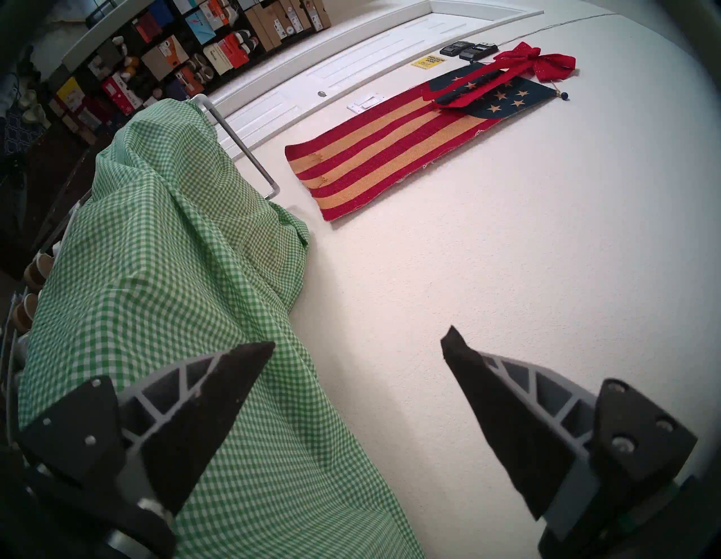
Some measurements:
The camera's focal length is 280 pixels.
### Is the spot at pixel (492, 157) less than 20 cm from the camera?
Nope

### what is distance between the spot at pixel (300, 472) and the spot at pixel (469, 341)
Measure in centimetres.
28.4 cm

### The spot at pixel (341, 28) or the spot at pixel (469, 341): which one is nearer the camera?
The spot at pixel (469, 341)

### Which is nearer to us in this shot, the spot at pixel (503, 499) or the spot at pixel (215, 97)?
The spot at pixel (503, 499)

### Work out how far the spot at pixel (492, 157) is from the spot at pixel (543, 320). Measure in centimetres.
38.1 cm

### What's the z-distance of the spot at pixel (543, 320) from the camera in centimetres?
37.2 cm

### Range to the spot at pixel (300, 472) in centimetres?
22.8 cm

